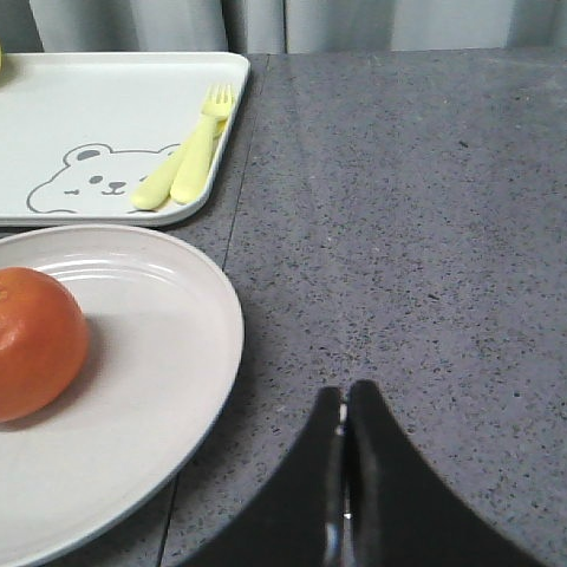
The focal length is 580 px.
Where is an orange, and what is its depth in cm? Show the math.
Position in the image: (28, 325)
Edges: (29, 268), (29, 414)
Apparent size = 414 − 268 = 146 px
True size ≈ 6.6 cm
Distance from the camera = focal length × true size / apparent size = 580 × 6.6 / 146 = 26.2 cm
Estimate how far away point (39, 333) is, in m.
0.254
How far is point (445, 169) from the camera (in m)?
0.432
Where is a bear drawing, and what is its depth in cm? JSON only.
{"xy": [93, 183], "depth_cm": 42.1}
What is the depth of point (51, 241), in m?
0.342
